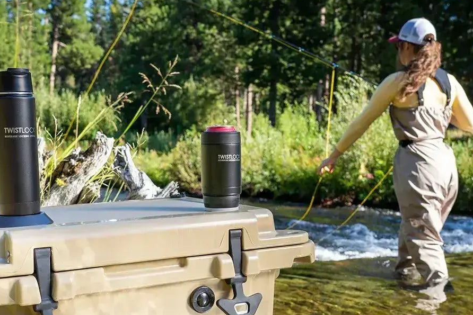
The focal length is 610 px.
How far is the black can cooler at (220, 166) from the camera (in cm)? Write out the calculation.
Edges: (221, 125), (220, 208)
Physical span: about 25.0 cm
Apparent span = sqrt((221 - 220)^2 + (208 - 125)^2) = 83 px
Depth = focal length * physical span / apparent span = 610 * 25.0 / 83 = 183.7 cm
